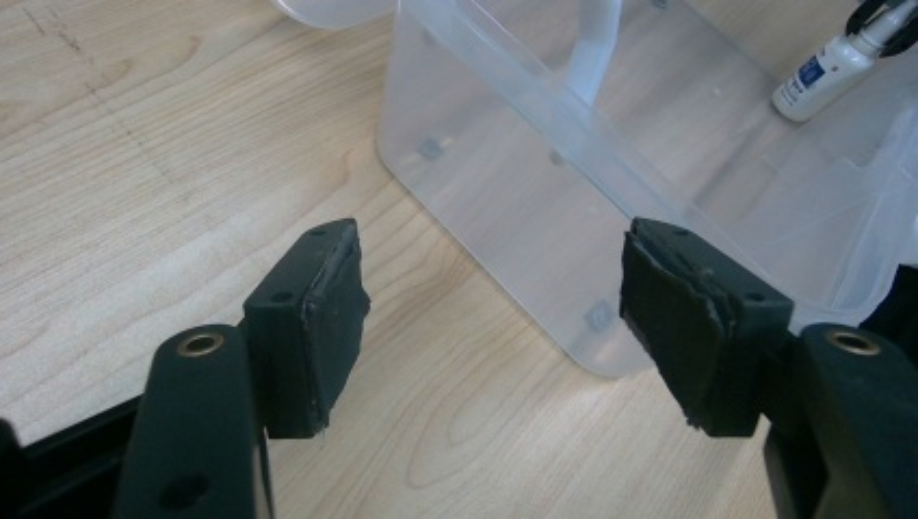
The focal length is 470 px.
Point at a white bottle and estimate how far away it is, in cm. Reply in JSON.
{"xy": [843, 61], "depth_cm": 29.7}
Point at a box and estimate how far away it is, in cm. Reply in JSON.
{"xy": [540, 145], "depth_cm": 15.1}
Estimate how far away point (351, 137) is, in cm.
23.2
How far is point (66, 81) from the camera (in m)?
0.204
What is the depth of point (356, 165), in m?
0.226
